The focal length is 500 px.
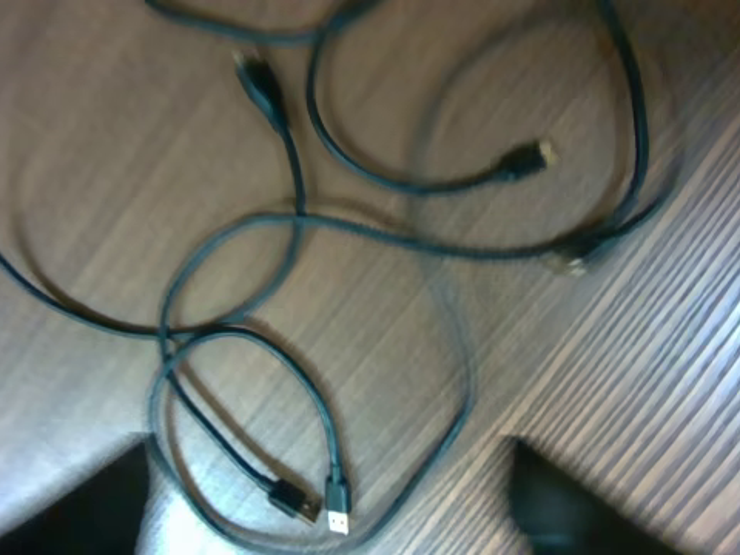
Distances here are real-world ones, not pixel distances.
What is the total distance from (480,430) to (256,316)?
144 mm

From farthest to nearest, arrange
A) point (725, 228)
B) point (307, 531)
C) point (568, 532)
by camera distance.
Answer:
point (307, 531), point (725, 228), point (568, 532)

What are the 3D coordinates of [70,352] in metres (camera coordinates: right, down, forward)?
(-0.192, 0.048, 0.307)

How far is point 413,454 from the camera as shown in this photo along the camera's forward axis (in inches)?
11.31

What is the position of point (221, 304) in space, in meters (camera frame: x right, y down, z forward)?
(-0.090, 0.016, 0.296)

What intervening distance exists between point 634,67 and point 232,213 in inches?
9.23

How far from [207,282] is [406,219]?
0.12 meters

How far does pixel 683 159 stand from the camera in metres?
0.27

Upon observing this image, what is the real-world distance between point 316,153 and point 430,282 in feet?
0.33

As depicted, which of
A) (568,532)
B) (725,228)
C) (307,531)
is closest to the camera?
(568,532)

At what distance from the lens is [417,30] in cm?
28.2

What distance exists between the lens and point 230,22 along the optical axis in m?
0.29

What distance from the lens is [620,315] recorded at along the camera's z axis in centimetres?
27.5

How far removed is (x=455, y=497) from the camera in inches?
11.24

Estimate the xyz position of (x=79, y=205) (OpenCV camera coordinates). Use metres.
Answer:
(-0.185, -0.046, 0.304)

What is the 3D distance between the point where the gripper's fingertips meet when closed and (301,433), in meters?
0.21

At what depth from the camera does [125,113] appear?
30.0 cm

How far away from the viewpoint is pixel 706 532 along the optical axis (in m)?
0.27

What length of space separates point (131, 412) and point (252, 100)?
0.674 feet

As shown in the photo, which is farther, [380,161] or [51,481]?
[51,481]

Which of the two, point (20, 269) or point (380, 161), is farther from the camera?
point (20, 269)

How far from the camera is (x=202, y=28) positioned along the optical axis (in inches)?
11.56

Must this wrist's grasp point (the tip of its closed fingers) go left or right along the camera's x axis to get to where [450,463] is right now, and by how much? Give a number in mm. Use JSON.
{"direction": "right", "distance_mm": 52}

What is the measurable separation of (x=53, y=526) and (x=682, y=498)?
310mm

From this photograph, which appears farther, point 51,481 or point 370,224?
point 51,481

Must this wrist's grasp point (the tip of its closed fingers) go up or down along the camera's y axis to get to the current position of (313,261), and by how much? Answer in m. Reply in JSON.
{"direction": "up", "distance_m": 0.044}

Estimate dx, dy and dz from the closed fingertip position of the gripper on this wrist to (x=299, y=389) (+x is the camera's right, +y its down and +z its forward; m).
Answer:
(-0.035, 0.031, 0.198)
